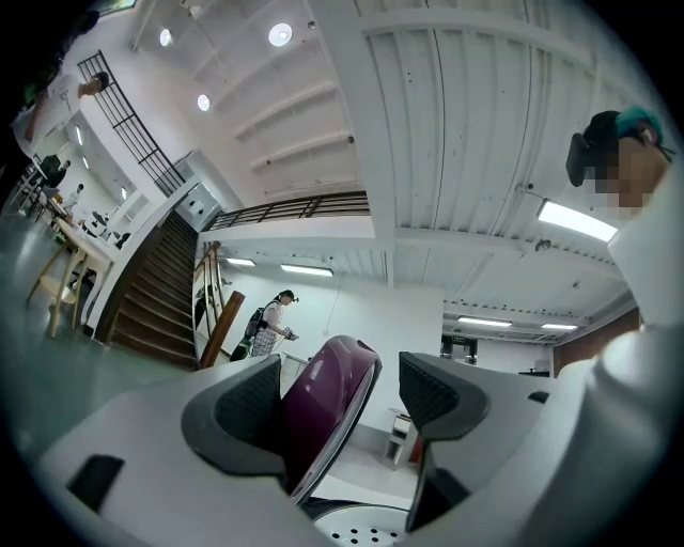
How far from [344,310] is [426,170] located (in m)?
2.491

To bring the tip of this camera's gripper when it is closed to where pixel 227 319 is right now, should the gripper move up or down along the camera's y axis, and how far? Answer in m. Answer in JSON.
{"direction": "down", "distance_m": 0.564}

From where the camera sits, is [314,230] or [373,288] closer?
[314,230]

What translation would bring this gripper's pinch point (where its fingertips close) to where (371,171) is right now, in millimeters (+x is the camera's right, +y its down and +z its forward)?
(256, -970, 1148)

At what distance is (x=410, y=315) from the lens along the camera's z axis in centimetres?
260.4

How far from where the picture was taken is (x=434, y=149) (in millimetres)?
1075

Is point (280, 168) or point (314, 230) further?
point (280, 168)

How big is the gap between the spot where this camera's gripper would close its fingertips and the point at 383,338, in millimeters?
2695

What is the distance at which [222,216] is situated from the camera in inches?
182.33

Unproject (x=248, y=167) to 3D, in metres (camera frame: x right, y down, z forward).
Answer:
(-3.864, -4.556, 5.452)

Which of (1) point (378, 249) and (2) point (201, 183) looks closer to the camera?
(1) point (378, 249)

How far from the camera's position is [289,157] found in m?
4.922

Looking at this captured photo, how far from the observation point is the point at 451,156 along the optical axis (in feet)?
3.517

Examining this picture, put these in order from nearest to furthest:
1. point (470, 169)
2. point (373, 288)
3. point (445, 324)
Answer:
point (470, 169) < point (373, 288) < point (445, 324)

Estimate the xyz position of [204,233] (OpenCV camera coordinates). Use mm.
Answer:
(-4247, -1332, 4071)

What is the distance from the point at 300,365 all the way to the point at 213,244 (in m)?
3.579

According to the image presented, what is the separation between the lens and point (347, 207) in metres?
2.708

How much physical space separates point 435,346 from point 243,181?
811.4 cm

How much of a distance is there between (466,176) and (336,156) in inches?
183.27

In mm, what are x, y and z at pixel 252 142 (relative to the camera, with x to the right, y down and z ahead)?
(-3337, -5055, 4619)

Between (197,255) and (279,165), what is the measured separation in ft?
14.306

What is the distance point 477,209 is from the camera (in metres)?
1.379

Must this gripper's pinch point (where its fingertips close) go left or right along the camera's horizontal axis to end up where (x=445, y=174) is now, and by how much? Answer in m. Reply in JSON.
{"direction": "right", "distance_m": 0.976}

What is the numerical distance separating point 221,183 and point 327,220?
5.839 meters

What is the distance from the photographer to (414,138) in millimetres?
1065

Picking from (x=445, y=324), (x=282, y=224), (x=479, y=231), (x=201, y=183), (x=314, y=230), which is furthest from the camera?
(x=201, y=183)

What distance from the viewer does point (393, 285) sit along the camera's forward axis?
113.07 inches
